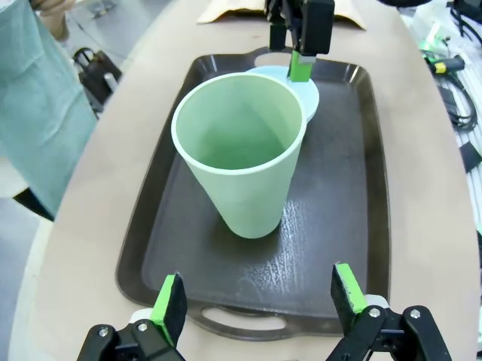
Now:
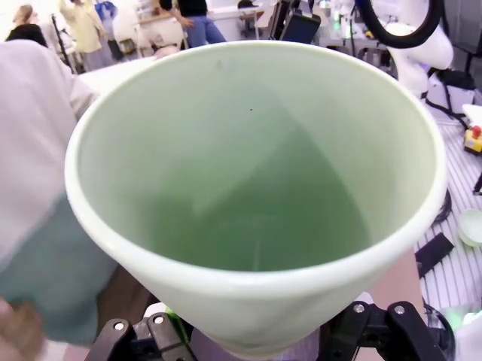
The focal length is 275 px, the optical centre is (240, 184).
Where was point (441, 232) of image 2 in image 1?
[469, 141]
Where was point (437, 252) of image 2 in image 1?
[467, 160]
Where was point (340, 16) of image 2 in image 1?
out of view
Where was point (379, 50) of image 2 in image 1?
out of view
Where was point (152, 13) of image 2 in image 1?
out of view
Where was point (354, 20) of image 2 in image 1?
out of view
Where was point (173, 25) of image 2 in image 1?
out of view
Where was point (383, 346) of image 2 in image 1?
on the gripper
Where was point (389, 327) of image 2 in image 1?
on the gripper
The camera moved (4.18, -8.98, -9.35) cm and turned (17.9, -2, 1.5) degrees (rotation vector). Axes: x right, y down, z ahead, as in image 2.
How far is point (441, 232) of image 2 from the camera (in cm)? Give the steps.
Match in image 1: (469, 141)
Lens distortion: too large to triangulate
Depth by eye ≈ 56.5 cm
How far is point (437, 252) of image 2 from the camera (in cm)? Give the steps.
Match in image 1: (467, 160)
Lens distortion: too large to triangulate
Depth by eye ≈ 53.2 cm
